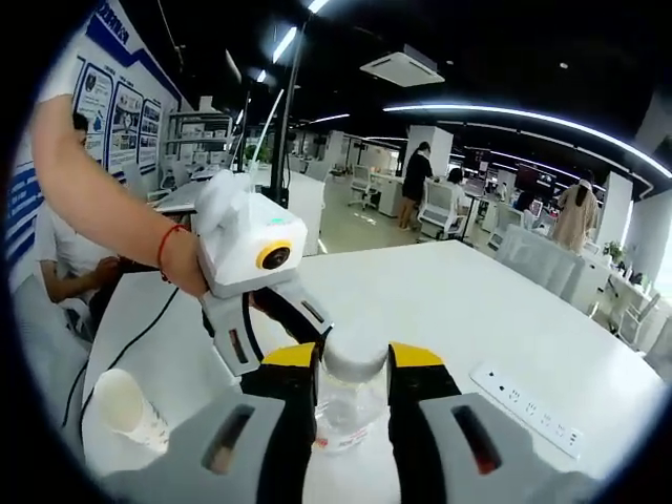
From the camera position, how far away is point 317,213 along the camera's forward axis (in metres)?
2.067

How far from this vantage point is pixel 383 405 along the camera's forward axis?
21.4cm

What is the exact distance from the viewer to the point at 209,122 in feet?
11.967

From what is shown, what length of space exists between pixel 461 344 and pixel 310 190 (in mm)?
1822

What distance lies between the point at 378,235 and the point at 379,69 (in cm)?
263.2

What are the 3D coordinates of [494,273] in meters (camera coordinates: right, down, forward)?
(0.499, 0.098, 0.633)

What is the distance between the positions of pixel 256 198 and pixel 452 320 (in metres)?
0.410

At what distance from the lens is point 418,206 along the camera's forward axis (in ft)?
11.431

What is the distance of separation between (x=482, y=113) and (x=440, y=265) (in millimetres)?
5012

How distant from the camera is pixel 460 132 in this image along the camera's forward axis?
4.726m

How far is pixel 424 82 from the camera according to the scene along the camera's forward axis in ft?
8.868

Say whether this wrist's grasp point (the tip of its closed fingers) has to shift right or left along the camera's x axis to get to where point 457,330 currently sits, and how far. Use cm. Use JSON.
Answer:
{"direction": "right", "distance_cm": 19.7}

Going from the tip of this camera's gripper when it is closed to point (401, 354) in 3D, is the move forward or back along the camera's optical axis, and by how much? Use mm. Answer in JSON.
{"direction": "back", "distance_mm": 30}

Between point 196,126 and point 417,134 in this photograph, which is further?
point 417,134

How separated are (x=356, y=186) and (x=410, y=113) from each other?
2541 mm

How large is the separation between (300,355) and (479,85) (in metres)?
4.190

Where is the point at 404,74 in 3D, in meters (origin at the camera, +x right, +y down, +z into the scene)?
(0.878, -2.627, 2.574)

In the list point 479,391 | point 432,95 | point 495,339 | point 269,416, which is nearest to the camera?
point 269,416

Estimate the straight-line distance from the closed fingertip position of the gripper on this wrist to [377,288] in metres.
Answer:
0.352

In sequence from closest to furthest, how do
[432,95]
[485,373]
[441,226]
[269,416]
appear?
[269,416] < [485,373] < [441,226] < [432,95]

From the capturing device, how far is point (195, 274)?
15.3 cm

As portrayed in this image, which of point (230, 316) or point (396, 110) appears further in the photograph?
point (396, 110)

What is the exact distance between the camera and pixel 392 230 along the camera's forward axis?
3.543 metres

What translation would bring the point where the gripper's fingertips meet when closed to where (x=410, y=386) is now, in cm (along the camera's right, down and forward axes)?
(1.2, -0.2, -5.9)

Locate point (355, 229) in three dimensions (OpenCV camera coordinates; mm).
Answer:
(118, -232, 3323)

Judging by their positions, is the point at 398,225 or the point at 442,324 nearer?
the point at 442,324

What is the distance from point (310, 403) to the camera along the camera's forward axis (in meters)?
0.057
